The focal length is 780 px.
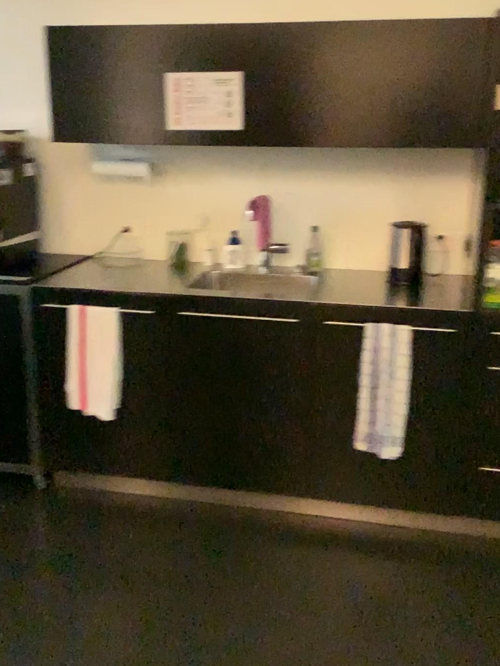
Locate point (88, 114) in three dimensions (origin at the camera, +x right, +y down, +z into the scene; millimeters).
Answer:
(-639, -864, 3028)

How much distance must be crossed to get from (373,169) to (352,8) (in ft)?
2.13

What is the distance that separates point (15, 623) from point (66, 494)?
31.7 inches

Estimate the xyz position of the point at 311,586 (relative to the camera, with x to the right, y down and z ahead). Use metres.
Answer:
(0.21, 0.86, 2.68)

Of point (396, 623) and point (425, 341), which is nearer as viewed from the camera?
point (396, 623)

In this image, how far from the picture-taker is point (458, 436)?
9.35 feet

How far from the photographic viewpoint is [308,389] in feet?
9.53

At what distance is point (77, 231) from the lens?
3.56 metres

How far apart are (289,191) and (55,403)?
1.32m

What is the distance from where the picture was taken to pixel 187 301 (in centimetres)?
293

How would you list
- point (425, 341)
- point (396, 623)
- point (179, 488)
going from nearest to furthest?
point (396, 623), point (425, 341), point (179, 488)

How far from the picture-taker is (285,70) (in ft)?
9.34

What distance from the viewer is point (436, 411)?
2.84 metres

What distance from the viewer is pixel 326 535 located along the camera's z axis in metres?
3.02

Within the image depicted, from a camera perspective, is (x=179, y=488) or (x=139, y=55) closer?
(x=139, y=55)

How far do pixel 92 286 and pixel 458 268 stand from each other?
1.52 metres

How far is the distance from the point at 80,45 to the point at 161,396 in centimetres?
141

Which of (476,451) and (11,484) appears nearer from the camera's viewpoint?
(476,451)

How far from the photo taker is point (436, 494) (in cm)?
294

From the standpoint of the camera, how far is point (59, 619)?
2482 millimetres

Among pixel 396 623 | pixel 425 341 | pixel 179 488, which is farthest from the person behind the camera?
pixel 179 488

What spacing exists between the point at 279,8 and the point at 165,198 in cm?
94

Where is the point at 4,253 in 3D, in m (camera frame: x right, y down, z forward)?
(-1.08, -0.35, 3.38)
